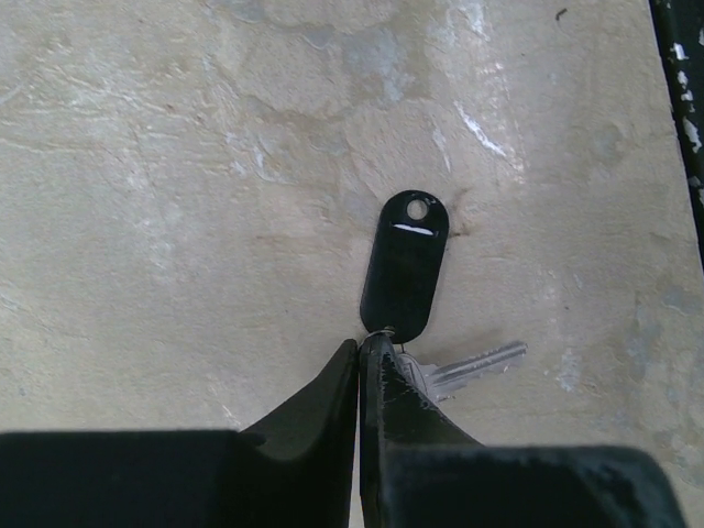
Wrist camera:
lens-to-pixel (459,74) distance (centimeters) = 14.4
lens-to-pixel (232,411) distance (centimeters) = 15.8
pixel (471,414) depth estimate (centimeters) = 15.5
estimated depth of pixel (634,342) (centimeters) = 15.1
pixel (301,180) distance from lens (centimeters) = 14.9
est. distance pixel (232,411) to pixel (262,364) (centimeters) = 1.9
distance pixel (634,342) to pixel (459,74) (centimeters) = 10.6
